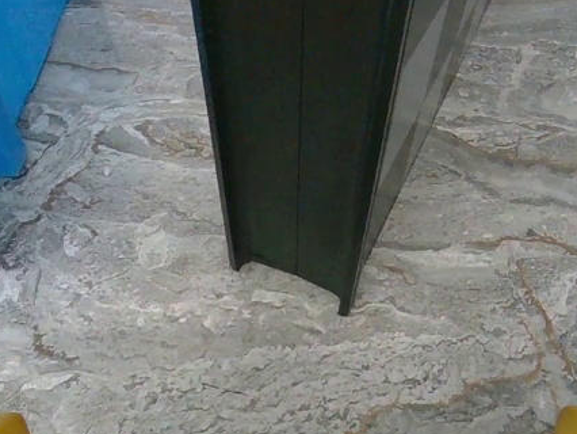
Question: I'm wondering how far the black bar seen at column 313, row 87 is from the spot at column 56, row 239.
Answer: Somewhere around 0.123 meters.

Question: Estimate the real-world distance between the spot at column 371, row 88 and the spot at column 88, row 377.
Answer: The distance is about 0.118 meters.

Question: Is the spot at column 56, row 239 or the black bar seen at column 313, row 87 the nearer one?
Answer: The black bar seen at column 313, row 87.

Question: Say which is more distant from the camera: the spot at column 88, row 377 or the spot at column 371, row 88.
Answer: Farther: the spot at column 88, row 377

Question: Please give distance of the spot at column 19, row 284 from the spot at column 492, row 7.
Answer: Straight line: 0.264 meters.

